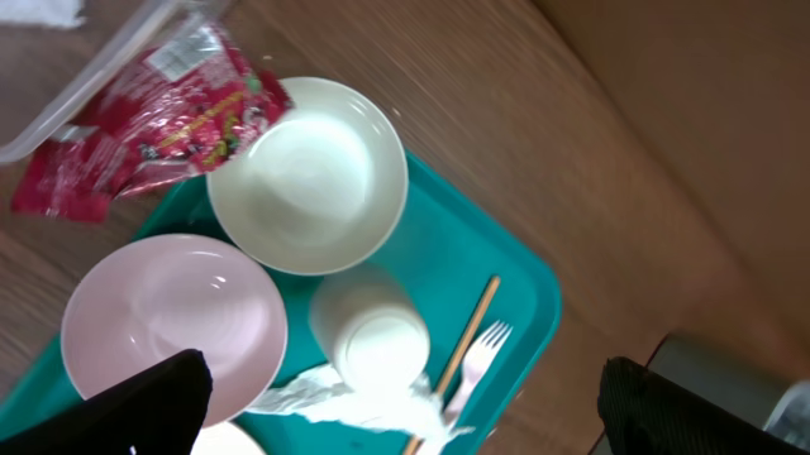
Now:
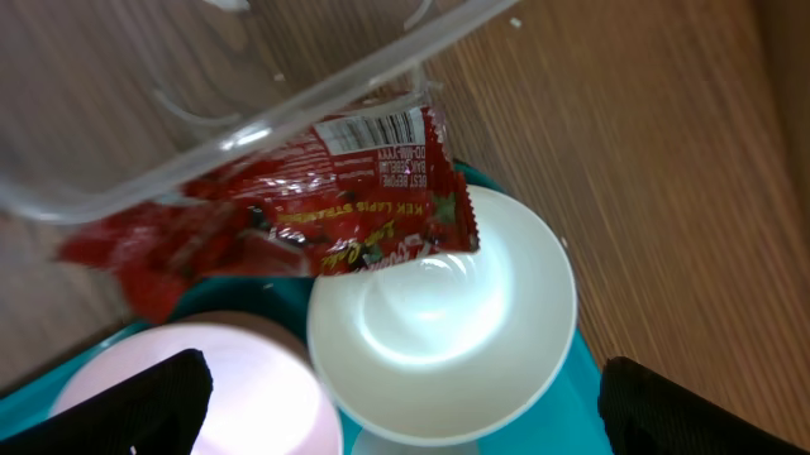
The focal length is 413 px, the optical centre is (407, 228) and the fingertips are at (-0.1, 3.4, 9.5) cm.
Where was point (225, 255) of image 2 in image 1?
[133, 177]
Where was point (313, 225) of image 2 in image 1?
[185, 140]
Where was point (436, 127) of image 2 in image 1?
[222, 33]
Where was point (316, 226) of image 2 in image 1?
[188, 139]
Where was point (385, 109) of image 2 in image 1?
[185, 33]
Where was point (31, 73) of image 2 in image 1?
out of view
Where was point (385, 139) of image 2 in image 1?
[199, 56]
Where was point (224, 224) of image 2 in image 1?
[124, 159]
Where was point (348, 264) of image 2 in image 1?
[222, 156]
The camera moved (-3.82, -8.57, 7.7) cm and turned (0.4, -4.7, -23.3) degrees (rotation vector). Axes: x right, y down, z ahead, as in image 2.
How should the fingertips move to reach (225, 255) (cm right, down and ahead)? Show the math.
Same point in image 1: (133, 177)
Lens distortion: small
Without the rotation = (133, 177) rotated by (-0.4, 4.7, 23.3) degrees = (218, 89)
Parallax in y = 89 - 255 = -166 px
Pixels from centre = 89 - 228 = -139 px
Depth = (focal length * move down - pixels from centre * move ahead) / parallax = (413 * (-8.57) - (-139) * 7.7) / (-166) = (-3539.41 - (-1070.3)) / (-166) = -2469.11 / (-166) = 14.9 cm
Right of the camera = (x - centre x) * depth / focal length = (225 - 407) * 14.9 / 413 = -6.6 cm
Down from the camera = (y - centre y) * depth / focal length = (255 - 228) * 14.9 / 413 = 1.0 cm
From the fingertips = (right, down, depth) - fingertips = (-6.6, 1.0, 14.9) - (-0.1, 3.4, 9.5) = (-6.5, -2.4, 5.4) cm
Would closing now pinch that exact spot? no
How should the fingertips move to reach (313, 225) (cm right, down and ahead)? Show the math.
Same point in image 1: (185, 140)
Lens distortion: small
Without the rotation = (185, 140) rotated by (-0.4, 4.7, 23.3) degrees = (276, 75)
Parallax in y = 75 - 225 = -150 px
Pixels from centre = 75 - 228 = -153 px
Depth = (focal length * move down - pixels from centre * move ahead) / parallax = (413 * (-8.57) - (-153) * 7.7) / (-150) = (-3539.41 - (-1178.1)) / (-150) = -2361.31 / (-150) = 15.7 cm
Right of the camera = (x - centre x) * depth / focal length = (313 - 407) * 15.7 / 413 = -3.6 cm
Down from the camera = (y - centre y) * depth / focal length = (225 - 228) * 15.7 / 413 = -0.1 cm
From the fingertips = (right, down, depth) - fingertips = (-3.6, -0.1, 15.7) - (-0.1, 3.4, 9.5) = (-3.5, -3.5, 6.2) cm
Would closing now pinch that exact spot? no
